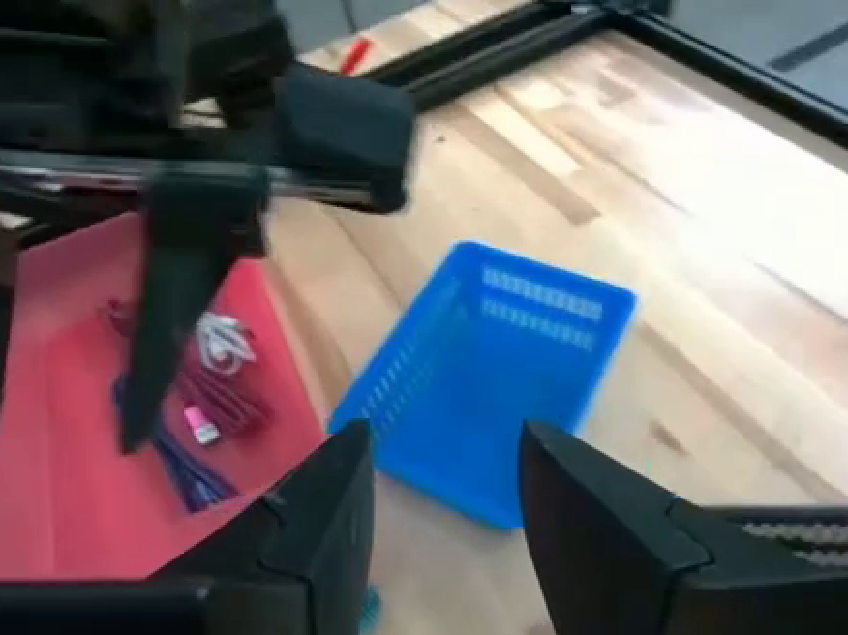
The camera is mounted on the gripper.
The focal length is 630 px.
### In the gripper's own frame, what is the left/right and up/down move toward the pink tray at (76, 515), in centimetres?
left: 20.7 centimetres / down: 17.6 centimetres

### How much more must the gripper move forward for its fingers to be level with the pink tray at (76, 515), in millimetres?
224 millimetres

